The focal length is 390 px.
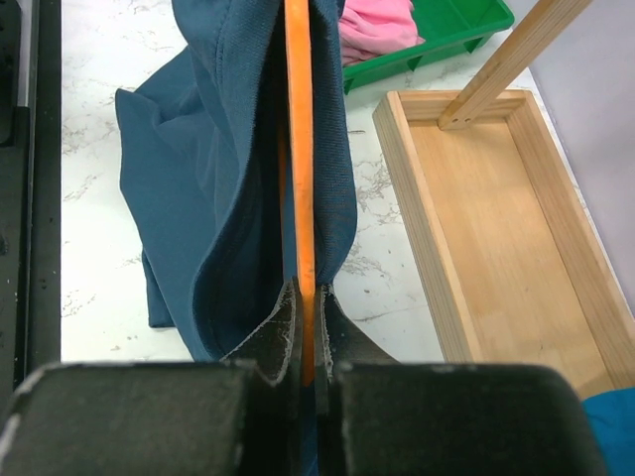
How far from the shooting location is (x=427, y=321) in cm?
46.0

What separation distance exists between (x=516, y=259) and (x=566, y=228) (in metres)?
0.08

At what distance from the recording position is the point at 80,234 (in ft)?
1.31

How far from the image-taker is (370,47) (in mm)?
503

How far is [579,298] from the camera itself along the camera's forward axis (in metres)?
0.52

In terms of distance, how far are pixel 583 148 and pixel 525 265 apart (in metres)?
0.23

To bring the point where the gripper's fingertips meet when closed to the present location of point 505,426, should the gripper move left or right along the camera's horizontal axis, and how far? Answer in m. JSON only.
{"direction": "right", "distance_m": 0.017}

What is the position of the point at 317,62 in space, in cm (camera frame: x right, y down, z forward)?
(0.0, -5.2, 11.5)

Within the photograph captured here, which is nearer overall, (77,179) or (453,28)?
(77,179)

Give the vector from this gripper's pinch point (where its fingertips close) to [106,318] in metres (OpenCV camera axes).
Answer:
(-0.205, 0.058, 0.231)

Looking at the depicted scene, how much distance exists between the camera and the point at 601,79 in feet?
1.82

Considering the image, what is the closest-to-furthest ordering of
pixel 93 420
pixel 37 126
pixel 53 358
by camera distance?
1. pixel 93 420
2. pixel 53 358
3. pixel 37 126

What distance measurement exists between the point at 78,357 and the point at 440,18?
0.70 meters

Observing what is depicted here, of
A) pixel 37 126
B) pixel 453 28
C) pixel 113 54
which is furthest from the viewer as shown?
pixel 453 28

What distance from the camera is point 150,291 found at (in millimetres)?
389

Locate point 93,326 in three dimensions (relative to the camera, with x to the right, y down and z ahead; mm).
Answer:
(-217, 86, 375)

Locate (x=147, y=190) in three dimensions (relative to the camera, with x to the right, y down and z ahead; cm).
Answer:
(-17.2, -4.9, 39.5)

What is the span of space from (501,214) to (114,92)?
52.3cm

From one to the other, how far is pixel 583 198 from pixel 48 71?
758 mm

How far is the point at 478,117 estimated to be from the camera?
0.57 metres

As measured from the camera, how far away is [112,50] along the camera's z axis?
0.48 m

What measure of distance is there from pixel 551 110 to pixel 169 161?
604mm

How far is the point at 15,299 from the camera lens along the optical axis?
0.36m

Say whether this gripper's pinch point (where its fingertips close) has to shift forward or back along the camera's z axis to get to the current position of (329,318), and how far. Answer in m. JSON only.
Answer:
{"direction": "back", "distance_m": 0.045}

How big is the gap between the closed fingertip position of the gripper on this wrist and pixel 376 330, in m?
0.31

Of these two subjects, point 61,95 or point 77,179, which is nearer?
point 77,179

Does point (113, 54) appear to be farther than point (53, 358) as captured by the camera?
Yes
